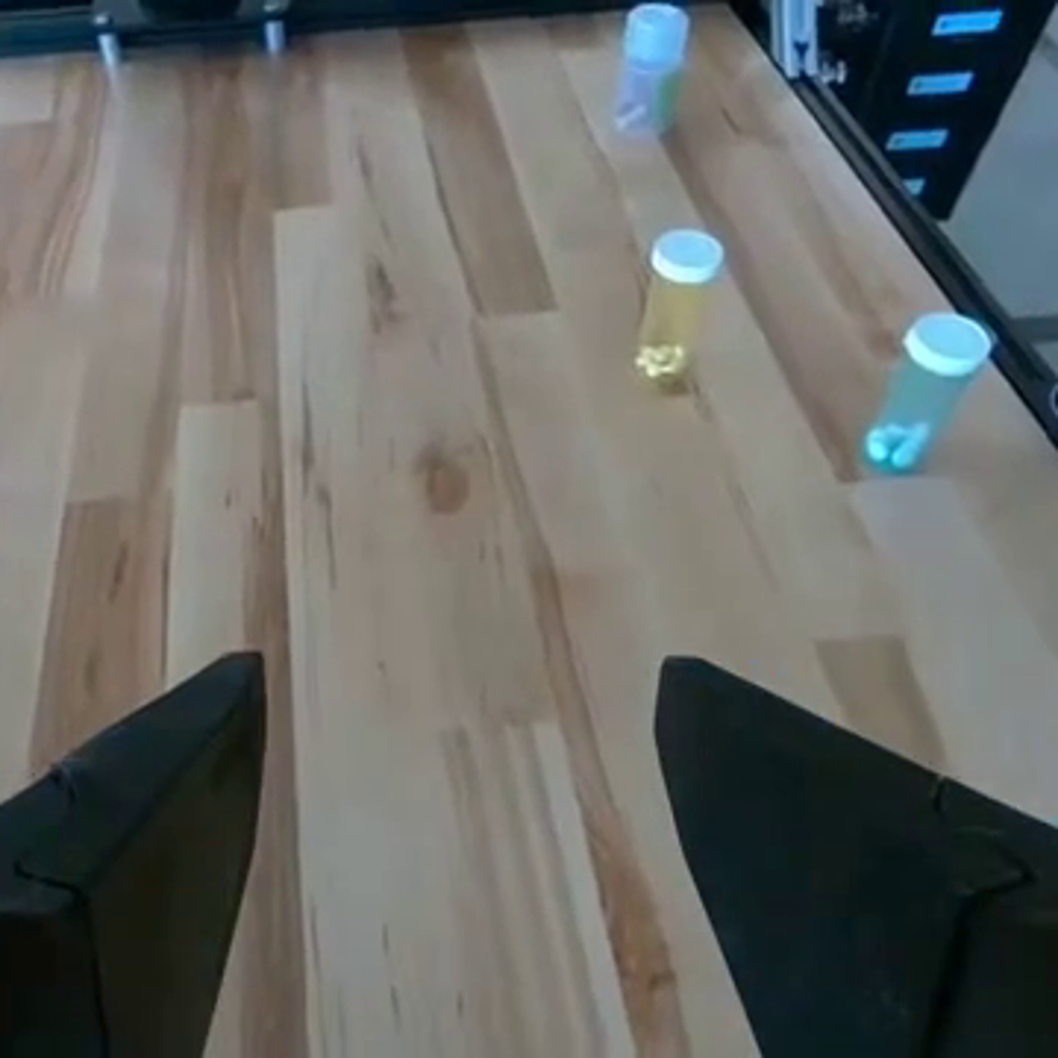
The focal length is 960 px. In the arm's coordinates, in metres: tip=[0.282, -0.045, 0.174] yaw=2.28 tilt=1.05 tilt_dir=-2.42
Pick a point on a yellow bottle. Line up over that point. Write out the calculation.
Yellow bottle: at (677, 310)
Going straight down, the gripper lands: below the image
Offset right in the image ≈ 0.100 m
Offset up in the image ≈ 0.267 m
Image right, in the arm's axes = (cos(yaw), sin(yaw)) = (cos(2.28), sin(2.28)) = (-0.651, 0.759)
Image up, in the arm's axes = (-sin(yaw), cos(yaw)) = (-0.759, -0.651)
Move = offset right * image right + offset up * image up = 0.100 * (-0.651, 0.759) + 0.267 * (-0.759, -0.651) = (-0.268, -0.098) m
Goal = tip + move = (0.282, -0.045) + (-0.268, -0.098) = (0.014, -0.143) m
Distance to move = sqrt((-0.268)^2 + (-0.098)^2) = 0.285 m
Already lined up (within 0.02 m)? 0.285 >= 0.02, so no
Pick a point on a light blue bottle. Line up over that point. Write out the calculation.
Light blue bottle: at (930, 395)
Going straight down, the gripper lands: below the image
Offset right in the image ≈ 0.184 m
Offset up in the image ≈ 0.211 m
Image right, in the arm's axes = (cos(yaw), sin(yaw)) = (cos(2.28), sin(2.28)) = (-0.651, 0.759)
Image up, in the arm's axes = (-sin(yaw), cos(yaw)) = (-0.759, -0.651)
Move = offset right * image right + offset up * image up = 0.184 * (-0.651, 0.759) + 0.211 * (-0.759, -0.651) = (-0.280, 0.002) m
Goal = tip + move = (0.282, -0.045) + (-0.280, 0.002) = (0.002, -0.043) m
Distance to move = sqrt((-0.280)^2 + 0.002^2) = 0.280 m
Already lined up (within 0.02 m)? 0.280 >= 0.02, so no
